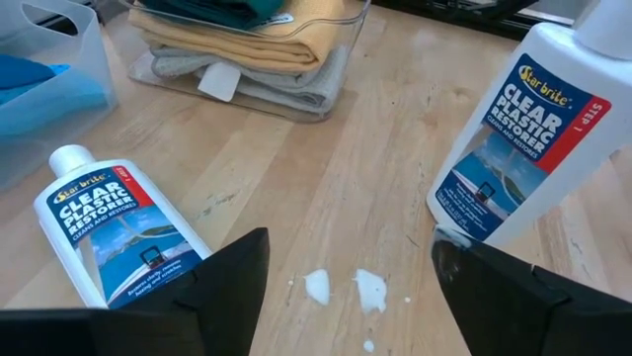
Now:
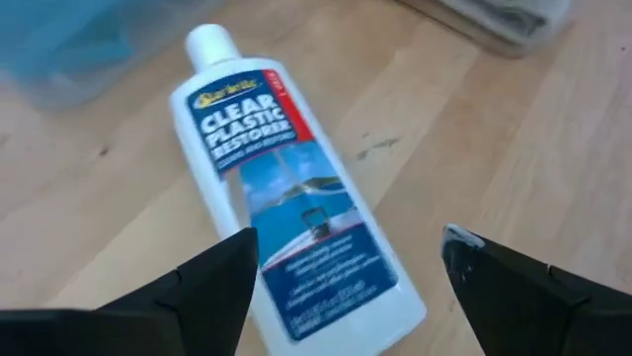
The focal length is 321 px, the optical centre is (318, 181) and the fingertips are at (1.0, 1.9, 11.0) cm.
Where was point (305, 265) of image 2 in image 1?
[142, 287]
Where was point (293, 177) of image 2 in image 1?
[133, 232]
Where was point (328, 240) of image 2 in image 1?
[160, 267]
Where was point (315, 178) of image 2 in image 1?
[151, 228]
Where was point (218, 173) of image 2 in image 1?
[73, 243]
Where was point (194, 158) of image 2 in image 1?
[54, 239]
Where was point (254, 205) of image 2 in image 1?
[101, 257]
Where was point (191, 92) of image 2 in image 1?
[51, 193]
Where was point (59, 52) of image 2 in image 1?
out of view
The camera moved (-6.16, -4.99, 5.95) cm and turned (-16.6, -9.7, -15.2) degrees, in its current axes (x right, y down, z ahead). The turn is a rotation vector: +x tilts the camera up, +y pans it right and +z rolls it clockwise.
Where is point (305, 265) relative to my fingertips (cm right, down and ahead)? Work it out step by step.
In image 1: (142, 287)
Lens distortion: small
With the camera's turn undone = (142, 287) rotated by (16.6, 9.7, 15.2) degrees = (204, 150)
Parallax in y = 150 - 265 = -115 px
Pixels from centre = 150 - 181 = -31 px
Depth = (focal length * move down - pixels from centre * move ahead) / parallax = (321 * (-4.99) - (-31) * 5.95) / (-115) = (-1601.79 - (-184.45)) / (-115) = -1417.34 / (-115) = 12.3 cm
Right of the camera = (x - centre x) * depth / focal length = (305 - 318) * 12.3 / 321 = -0.5 cm
Down from the camera = (y - centre y) * depth / focal length = (265 - 181) * 12.3 / 321 = 3.2 cm
Offset = (right, down, depth) - fingertips = (-0.5, 3.2, 12.3) - (1.0, 1.9, 11.0) = (-1.5, 1.3, 1.3) cm
If I closed now, would that point be between the fingertips? maybe
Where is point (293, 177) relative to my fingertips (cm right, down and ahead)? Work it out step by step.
In image 1: (133, 232)
Lens distortion: small
With the camera's turn undone = (133, 232) rotated by (16.6, 9.7, 15.2) degrees = (203, 98)
Parallax in x = 203 - 293 = -90 px
Pixels from centre = 203 - 318 = -115 px
Depth = (focal length * move right - pixels from centre * move ahead) / parallax = (321 * (-6.16) - (-115) * 5.95) / (-90) = (-1977.36 - (-684.25)) / (-90) = -1293.11 / (-90) = 14.4 cm
Right of the camera = (x - centre x) * depth / focal length = (293 - 318) * 14.4 / 321 = -1.1 cm
Down from the camera = (y - centre y) * depth / focal length = (177 - 181) * 14.4 / 321 = -0.2 cm
Offset = (right, down, depth) - fingertips = (-1.1, -0.2, 14.4) - (1.0, 1.9, 11.0) = (-2.1, -2.1, 3.4) cm
If I closed now, would that point be between the fingertips? no
